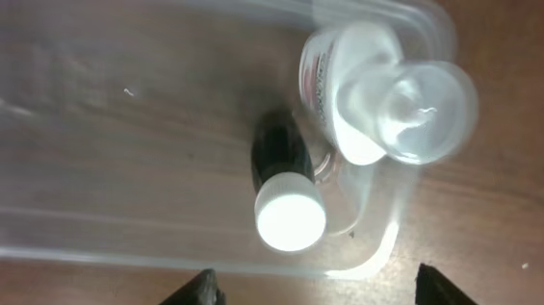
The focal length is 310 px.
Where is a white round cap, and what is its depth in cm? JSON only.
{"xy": [290, 210], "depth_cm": 13.3}
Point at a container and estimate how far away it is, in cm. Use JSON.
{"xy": [142, 85], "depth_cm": 21.4}
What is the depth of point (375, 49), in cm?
12.9
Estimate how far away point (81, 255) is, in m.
0.254
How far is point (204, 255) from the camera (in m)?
0.267
